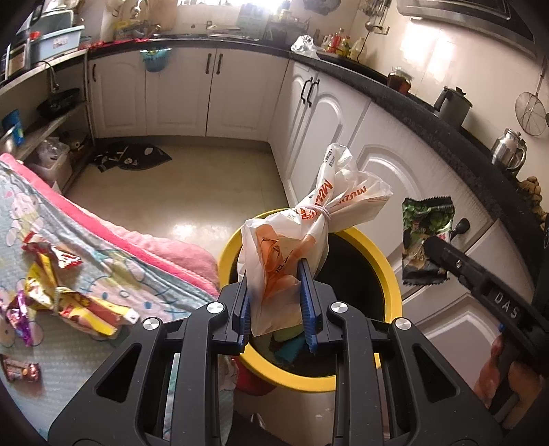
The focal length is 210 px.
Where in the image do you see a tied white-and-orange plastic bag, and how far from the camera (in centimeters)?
[309,219], 13.6 centimeters

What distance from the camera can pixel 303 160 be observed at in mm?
832

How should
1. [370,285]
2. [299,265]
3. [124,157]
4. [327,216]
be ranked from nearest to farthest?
[299,265] < [327,216] < [370,285] < [124,157]

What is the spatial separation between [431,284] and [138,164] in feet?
4.57

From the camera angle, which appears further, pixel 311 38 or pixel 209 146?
pixel 209 146

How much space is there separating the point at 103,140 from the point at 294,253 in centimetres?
162.5

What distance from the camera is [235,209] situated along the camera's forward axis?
1039 millimetres

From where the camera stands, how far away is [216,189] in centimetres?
110.2

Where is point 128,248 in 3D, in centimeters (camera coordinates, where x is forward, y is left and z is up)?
(17.5, 14.6, -3.0)

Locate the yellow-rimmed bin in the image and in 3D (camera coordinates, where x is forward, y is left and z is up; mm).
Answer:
(388, 271), at (298, -183, -86)

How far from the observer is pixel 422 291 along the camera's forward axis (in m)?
0.29

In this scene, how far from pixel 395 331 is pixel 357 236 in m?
0.29

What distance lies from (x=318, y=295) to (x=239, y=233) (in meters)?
0.20

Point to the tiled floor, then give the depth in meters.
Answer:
[192, 191], 1.048 meters

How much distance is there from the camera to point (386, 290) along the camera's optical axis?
28.3 cm

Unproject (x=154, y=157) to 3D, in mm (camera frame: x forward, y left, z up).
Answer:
(1141, 750, 382)

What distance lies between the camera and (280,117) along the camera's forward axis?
1.13 metres

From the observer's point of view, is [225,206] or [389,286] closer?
[389,286]

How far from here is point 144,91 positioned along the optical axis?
910mm

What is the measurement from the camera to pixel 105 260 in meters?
0.15
